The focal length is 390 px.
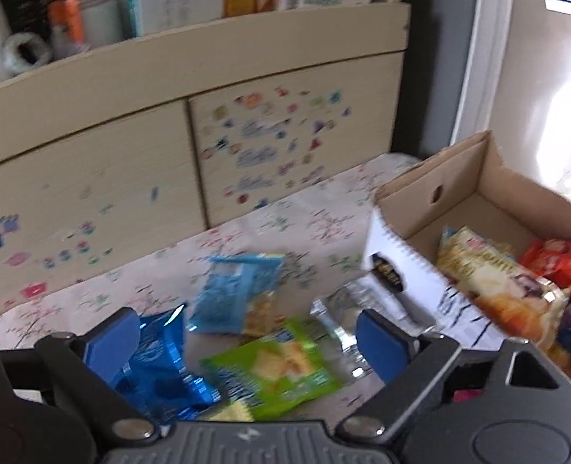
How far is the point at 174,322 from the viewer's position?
247 mm

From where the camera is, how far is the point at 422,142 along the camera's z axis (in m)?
0.533

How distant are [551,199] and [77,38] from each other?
45.1 centimetres

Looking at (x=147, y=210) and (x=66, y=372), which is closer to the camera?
(x=66, y=372)

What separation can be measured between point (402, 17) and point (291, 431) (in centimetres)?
42.7

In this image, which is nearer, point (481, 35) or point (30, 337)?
point (30, 337)

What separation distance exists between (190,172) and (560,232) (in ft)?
1.234

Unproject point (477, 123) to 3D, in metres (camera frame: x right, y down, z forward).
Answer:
(0.240, -0.130, 0.429)

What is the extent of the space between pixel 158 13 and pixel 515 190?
0.378m

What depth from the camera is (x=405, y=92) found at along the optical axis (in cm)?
51.3

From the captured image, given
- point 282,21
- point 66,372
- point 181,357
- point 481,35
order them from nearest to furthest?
point 66,372
point 181,357
point 282,21
point 481,35

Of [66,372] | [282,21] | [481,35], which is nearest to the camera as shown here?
[66,372]

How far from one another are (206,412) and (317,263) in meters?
0.168

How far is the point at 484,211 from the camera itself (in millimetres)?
387

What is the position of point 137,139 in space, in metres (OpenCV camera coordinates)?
(-0.118, -0.074, 0.292)

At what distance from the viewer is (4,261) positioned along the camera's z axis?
0.912 feet

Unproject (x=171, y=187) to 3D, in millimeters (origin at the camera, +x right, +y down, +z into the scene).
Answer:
(-101, -40, 338)

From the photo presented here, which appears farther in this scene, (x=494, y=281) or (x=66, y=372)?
(x=494, y=281)

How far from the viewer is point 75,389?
0.066 m

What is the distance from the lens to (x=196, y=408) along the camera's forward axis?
0.236 meters

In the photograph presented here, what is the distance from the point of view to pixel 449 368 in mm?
82

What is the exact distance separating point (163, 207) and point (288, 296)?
139mm

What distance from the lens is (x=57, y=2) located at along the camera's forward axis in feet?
0.727
